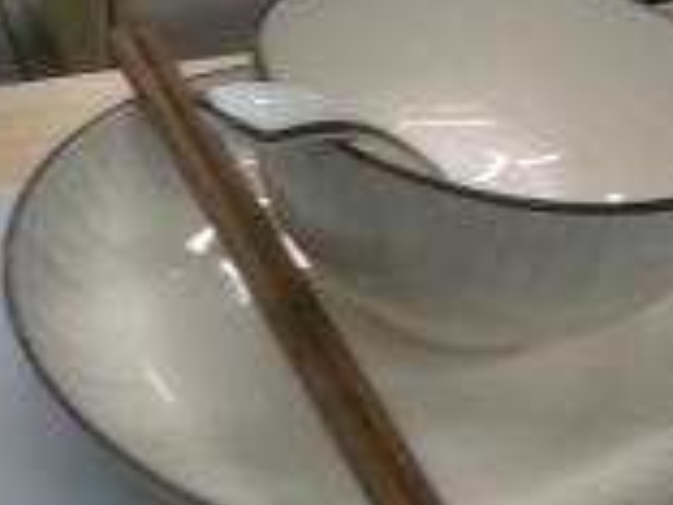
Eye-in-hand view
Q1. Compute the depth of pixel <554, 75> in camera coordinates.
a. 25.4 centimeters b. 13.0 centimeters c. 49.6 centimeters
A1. a.

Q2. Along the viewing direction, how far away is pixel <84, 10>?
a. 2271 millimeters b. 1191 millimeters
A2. b.

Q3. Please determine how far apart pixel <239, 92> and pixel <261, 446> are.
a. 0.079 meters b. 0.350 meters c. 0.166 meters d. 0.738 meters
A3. a.

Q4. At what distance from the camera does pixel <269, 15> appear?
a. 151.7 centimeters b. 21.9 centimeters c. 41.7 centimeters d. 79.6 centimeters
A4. b.

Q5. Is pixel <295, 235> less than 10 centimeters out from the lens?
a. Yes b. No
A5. b.

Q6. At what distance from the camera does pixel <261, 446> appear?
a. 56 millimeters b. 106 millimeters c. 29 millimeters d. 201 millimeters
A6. d.

